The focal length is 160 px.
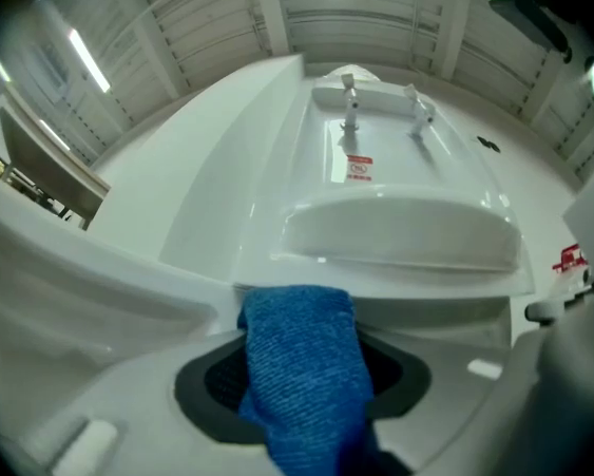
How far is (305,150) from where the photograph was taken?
18.0 centimetres

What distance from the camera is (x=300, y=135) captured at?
0.591 feet

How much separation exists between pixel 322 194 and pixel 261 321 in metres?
0.13

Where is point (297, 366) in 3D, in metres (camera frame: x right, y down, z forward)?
(0.000, 0.055, 0.056)

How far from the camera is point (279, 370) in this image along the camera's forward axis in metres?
0.06

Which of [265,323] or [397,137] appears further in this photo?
[397,137]

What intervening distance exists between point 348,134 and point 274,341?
266 mm

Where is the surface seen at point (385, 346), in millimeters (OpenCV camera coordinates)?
(46, 55, 65)

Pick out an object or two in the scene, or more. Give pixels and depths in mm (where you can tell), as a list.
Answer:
- blue cloth [300,381]: 52 mm
- water dispenser [394,234]

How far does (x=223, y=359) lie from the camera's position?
0.06 m

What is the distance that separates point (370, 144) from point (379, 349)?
0.24m

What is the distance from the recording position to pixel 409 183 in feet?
0.54

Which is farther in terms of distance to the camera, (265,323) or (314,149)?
(314,149)

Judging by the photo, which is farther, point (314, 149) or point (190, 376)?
point (314, 149)

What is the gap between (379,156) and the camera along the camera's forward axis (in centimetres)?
18.7

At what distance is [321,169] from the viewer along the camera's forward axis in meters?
0.18

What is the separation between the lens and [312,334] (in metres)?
0.07
